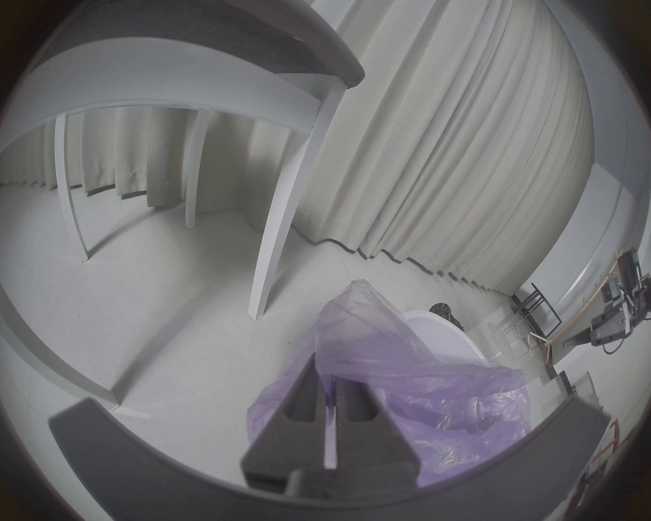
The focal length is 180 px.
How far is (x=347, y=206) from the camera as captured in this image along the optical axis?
0.641 m

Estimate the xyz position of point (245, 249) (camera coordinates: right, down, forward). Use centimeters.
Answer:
(-24.7, -3.8, 51.8)

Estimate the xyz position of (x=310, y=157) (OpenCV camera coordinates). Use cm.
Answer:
(-1.7, -11.8, 18.2)

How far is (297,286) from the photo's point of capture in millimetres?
498

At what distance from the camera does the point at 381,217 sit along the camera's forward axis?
2.105ft

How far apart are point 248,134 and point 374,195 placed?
0.474 metres

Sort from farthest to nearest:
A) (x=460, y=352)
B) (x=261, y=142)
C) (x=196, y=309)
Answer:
(x=261, y=142) → (x=196, y=309) → (x=460, y=352)

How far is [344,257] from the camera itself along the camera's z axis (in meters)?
0.723

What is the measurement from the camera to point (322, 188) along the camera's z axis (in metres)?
0.559

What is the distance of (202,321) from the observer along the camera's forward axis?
0.990 feet

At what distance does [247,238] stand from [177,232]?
0.225 meters

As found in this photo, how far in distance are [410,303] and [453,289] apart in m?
0.577

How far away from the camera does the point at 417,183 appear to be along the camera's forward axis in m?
0.579

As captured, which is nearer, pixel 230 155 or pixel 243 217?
pixel 230 155

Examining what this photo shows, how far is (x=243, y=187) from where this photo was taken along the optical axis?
1.771 feet

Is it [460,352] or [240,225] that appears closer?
[460,352]

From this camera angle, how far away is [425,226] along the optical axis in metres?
0.759

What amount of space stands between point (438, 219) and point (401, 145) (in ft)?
1.491

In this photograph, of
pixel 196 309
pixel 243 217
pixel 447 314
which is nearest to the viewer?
pixel 196 309

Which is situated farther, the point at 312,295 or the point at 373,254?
the point at 373,254

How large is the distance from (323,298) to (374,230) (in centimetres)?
35.2

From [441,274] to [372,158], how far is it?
87.6 cm

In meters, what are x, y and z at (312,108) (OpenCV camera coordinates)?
(-0.013, -0.150, 0.138)
